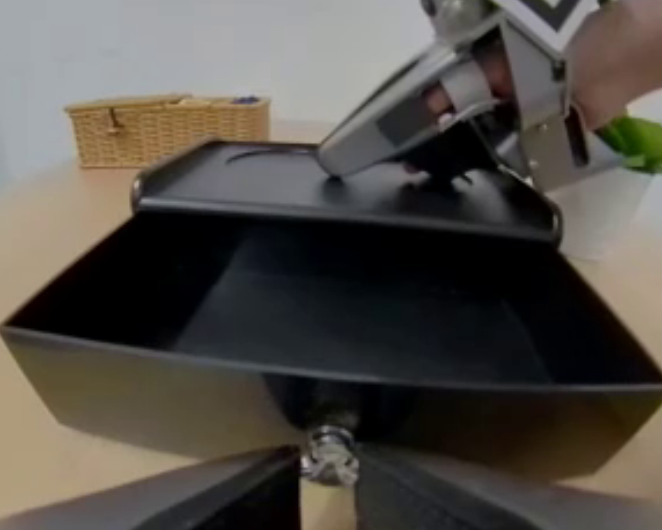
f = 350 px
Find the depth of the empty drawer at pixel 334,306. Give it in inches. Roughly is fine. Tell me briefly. The empty drawer at pixel 334,306 has a depth from the camera of 8 in.
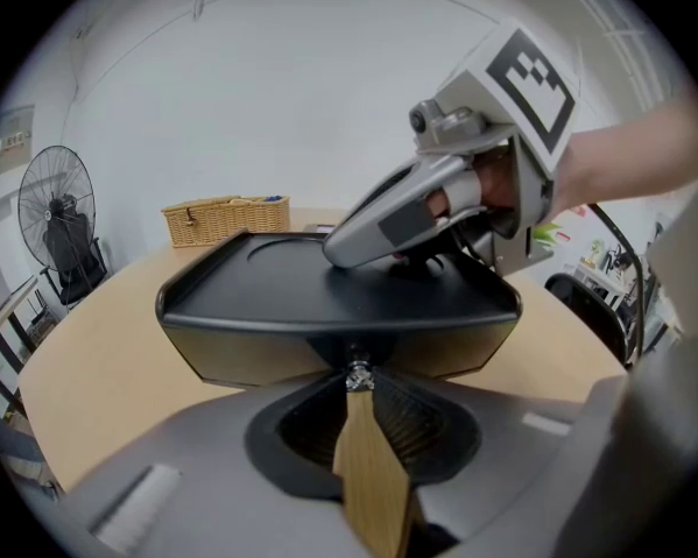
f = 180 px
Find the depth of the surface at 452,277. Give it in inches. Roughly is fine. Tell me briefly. The surface at 452,277 has a depth from the camera of 5 in.
